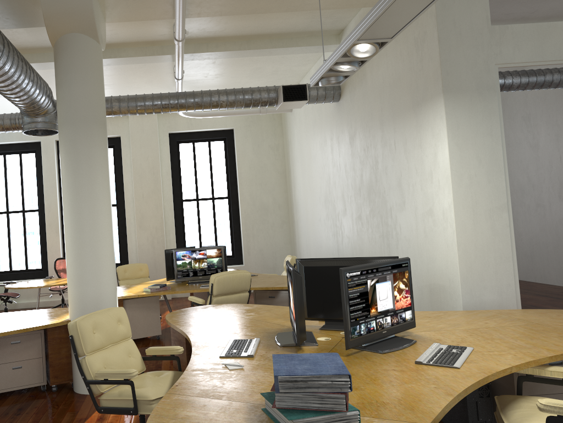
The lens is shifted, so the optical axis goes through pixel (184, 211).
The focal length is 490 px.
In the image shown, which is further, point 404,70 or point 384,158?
point 384,158

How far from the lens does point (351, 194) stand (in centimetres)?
752

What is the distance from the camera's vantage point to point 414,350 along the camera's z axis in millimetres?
3083

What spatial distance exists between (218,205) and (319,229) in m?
10.5

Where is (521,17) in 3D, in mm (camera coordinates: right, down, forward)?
(5106, -2925, 7379)

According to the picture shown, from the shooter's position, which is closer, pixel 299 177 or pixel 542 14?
pixel 542 14

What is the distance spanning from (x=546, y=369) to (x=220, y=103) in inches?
225

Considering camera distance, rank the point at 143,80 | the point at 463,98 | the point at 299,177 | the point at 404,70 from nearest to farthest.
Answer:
the point at 463,98, the point at 404,70, the point at 143,80, the point at 299,177

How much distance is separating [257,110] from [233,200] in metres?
2.31

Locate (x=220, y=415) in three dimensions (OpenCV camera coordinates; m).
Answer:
(0.17, 0.94, 2.25)

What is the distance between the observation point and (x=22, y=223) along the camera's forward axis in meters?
17.2

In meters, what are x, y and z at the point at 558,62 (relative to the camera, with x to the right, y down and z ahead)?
(3.74, -1.49, 4.87)

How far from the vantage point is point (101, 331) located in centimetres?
365

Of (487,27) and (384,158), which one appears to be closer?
(487,27)

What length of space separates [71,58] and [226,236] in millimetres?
15182

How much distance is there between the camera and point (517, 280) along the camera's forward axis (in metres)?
4.78

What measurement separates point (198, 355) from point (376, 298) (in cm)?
125

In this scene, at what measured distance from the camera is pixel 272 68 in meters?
8.95

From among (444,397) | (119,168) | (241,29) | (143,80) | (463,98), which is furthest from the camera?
(119,168)

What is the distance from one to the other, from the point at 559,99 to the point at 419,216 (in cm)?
624

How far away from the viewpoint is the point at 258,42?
7535mm

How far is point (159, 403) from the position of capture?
2.44 metres

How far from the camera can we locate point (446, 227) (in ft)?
16.2
